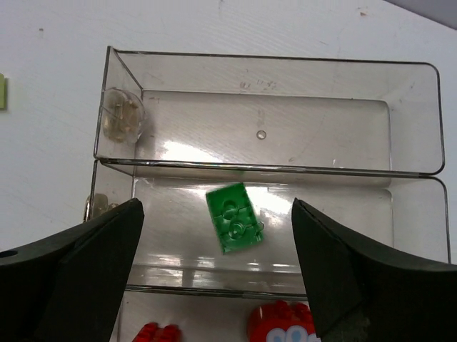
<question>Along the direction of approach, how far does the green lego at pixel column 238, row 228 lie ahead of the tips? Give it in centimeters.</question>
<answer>2.4 centimeters</answer>
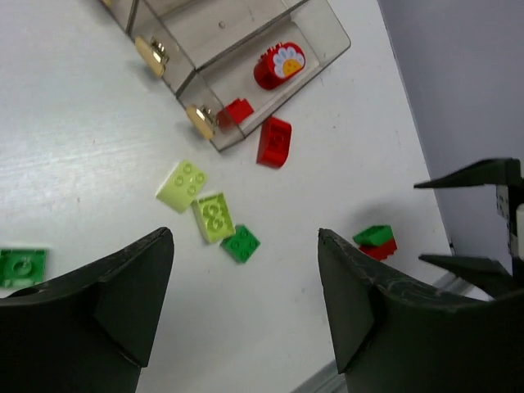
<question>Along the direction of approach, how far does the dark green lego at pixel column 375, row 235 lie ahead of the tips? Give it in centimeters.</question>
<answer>16.3 centimeters</answer>
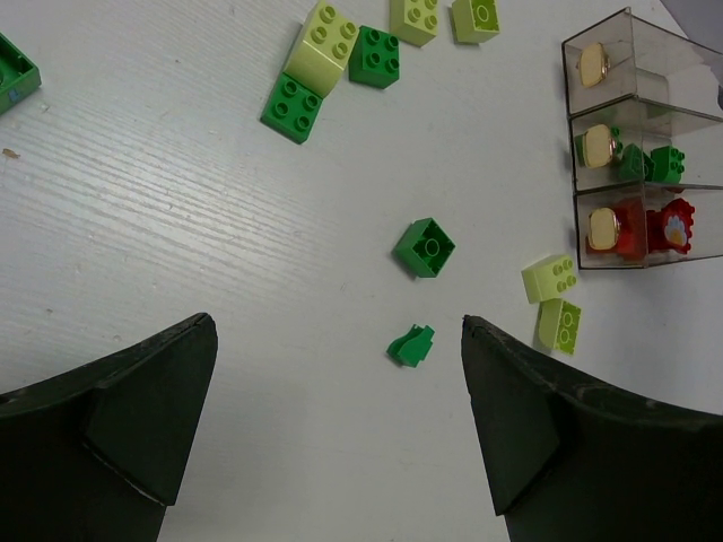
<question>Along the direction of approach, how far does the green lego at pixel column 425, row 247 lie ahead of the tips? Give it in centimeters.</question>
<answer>13.8 centimeters</answer>
